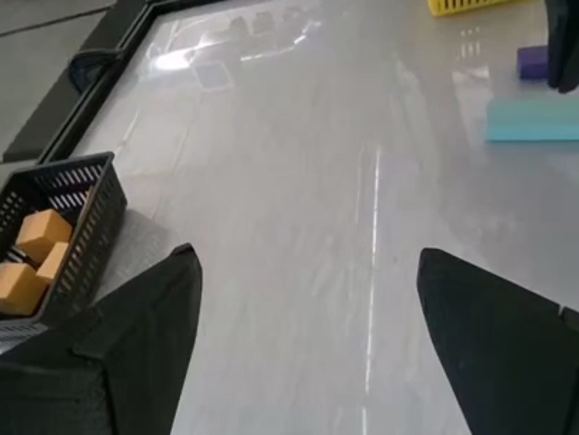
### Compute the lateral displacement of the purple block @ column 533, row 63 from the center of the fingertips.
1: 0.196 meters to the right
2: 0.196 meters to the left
1

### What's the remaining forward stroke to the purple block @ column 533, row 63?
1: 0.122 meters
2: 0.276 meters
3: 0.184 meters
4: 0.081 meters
2

